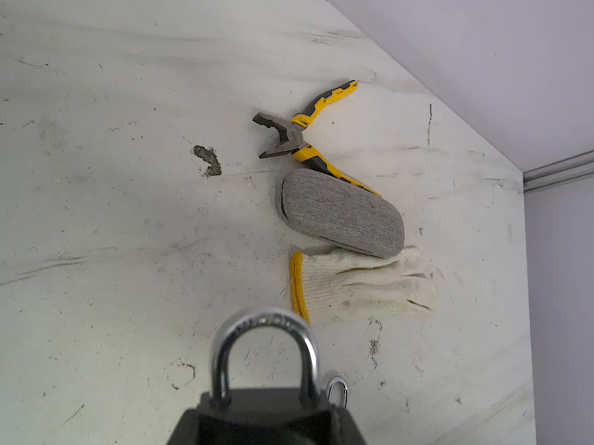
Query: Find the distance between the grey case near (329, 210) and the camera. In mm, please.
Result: That's 349mm.
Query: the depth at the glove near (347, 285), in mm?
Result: It's about 369mm away.
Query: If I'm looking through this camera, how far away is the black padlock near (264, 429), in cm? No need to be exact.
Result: Close to 8cm.
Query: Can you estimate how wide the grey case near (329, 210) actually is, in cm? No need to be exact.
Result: I'd say 6cm.
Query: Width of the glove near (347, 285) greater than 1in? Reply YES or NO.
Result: YES
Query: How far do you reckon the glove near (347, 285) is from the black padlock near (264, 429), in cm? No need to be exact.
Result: Close to 30cm.
